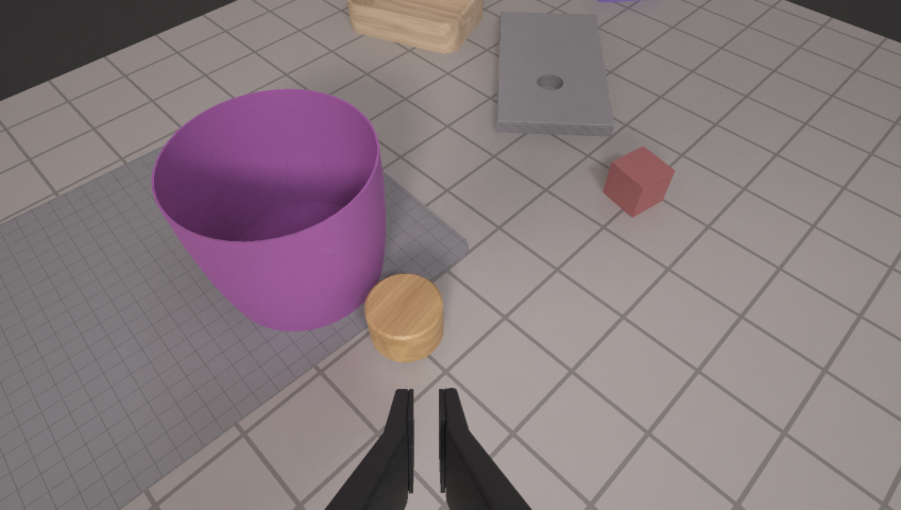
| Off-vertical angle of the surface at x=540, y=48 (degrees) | 90° |
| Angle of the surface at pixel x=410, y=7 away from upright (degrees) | 90° |
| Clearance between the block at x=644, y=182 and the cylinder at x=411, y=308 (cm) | 16cm |
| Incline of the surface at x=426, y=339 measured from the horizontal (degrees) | 90° |
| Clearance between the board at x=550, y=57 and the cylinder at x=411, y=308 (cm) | 18cm |
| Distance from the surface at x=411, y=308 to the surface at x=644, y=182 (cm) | 19cm |
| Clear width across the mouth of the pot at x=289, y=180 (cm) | 12cm |
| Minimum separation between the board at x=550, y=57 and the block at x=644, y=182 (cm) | 5cm |
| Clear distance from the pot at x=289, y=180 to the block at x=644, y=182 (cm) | 17cm |
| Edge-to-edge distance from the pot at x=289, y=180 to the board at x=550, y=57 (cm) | 14cm |
